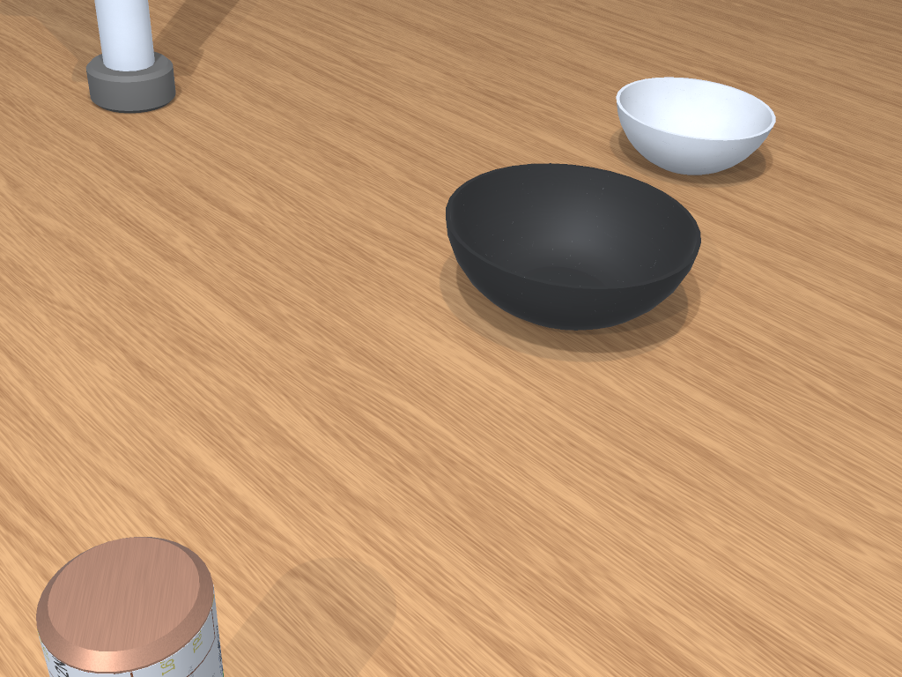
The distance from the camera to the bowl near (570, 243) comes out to 74.9 centimeters.
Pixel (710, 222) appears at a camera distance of 81.7 centimeters.
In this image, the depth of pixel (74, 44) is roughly 105.0 centimeters.
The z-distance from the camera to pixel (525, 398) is 61.7 centimeters.
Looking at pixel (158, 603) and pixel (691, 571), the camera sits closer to pixel (158, 603).
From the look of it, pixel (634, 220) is 73.6 centimeters from the camera.
